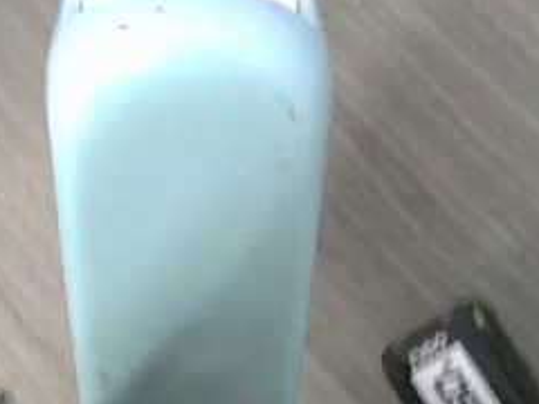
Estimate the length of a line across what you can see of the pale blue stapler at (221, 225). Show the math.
Actual size ≈ 2.7 cm
Endpoints: (59, 225), (317, 225)
Size in pixels = 317 − 59 = 258 px
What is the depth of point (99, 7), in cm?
8.2
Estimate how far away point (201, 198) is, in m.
0.089
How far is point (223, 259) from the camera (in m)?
0.094
